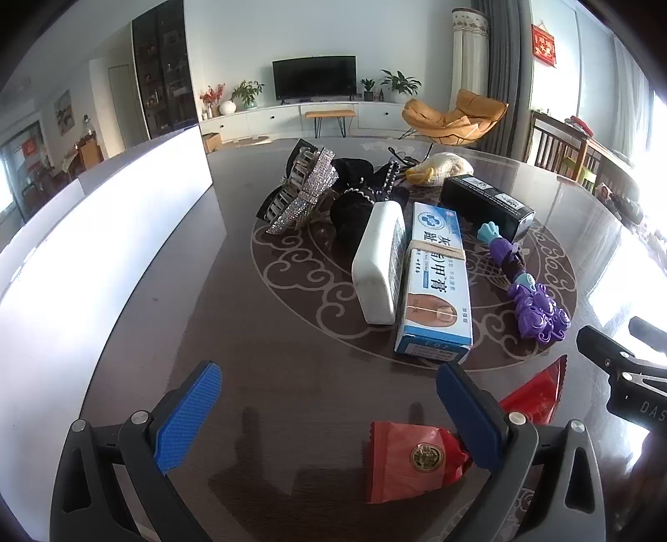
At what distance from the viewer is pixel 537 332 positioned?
0.126 metres

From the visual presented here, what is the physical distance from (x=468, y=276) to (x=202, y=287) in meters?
0.216

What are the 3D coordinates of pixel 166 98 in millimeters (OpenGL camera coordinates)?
(-1953, 2316, -2016)

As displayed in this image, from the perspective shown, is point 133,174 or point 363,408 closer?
point 363,408

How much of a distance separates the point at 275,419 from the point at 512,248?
0.219 metres

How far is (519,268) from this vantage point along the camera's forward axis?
0.539ft

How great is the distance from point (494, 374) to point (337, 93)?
2.955m

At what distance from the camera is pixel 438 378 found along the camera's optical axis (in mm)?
101

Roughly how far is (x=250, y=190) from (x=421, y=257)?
250 millimetres

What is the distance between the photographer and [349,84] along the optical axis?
2.086m

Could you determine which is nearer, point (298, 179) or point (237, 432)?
point (237, 432)

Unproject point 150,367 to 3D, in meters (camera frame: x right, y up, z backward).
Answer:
(-0.121, -0.054, -0.140)

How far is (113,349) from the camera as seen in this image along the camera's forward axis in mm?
149

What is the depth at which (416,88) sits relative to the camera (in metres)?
2.008

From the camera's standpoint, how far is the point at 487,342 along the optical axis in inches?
5.67

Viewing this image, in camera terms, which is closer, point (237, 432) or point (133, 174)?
point (237, 432)

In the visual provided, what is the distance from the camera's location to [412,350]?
13.5cm

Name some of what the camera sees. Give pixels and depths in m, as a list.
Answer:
- hair clip (300, 188): 0.210 m
